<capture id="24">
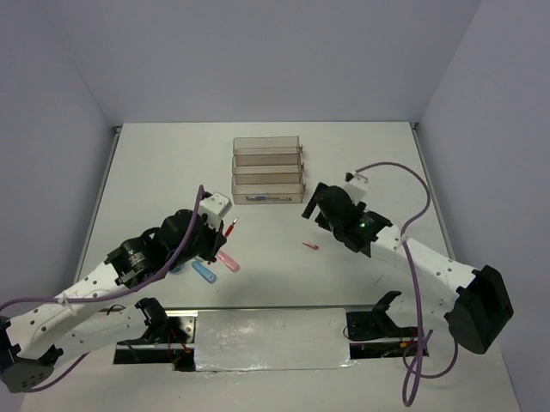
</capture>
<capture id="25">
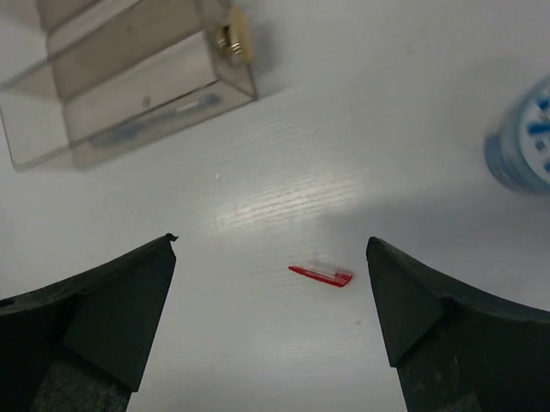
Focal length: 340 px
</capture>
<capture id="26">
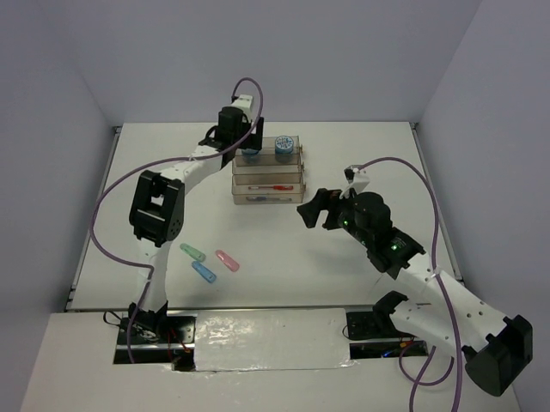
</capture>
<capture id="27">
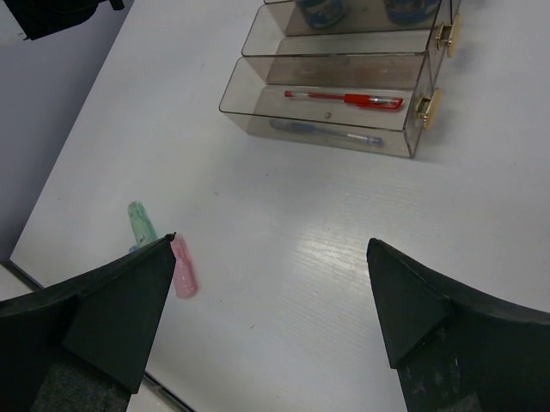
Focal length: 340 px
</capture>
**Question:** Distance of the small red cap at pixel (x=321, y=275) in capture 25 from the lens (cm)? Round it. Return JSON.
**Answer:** {"result_cm": 27}

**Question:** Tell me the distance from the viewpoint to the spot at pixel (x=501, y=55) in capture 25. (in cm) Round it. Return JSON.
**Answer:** {"result_cm": 22}

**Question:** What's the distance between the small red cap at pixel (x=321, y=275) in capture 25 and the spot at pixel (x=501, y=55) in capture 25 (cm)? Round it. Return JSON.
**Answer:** {"result_cm": 20}

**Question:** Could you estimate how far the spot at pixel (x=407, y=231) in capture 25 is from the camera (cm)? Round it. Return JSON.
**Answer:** {"result_cm": 25}

